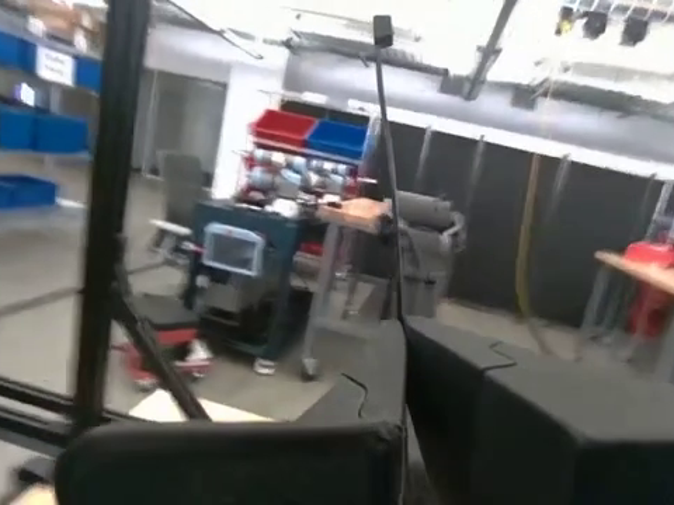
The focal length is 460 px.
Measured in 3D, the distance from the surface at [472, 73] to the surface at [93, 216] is 4.36 m.
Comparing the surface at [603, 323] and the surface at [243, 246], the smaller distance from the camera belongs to the surface at [243, 246].
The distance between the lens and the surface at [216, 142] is 4.88 m.
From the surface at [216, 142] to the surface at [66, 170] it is 1.47 m.
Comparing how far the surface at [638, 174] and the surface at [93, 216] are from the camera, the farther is the surface at [638, 174].
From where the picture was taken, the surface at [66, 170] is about 4.60 m away.
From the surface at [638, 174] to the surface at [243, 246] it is 3.70 m.
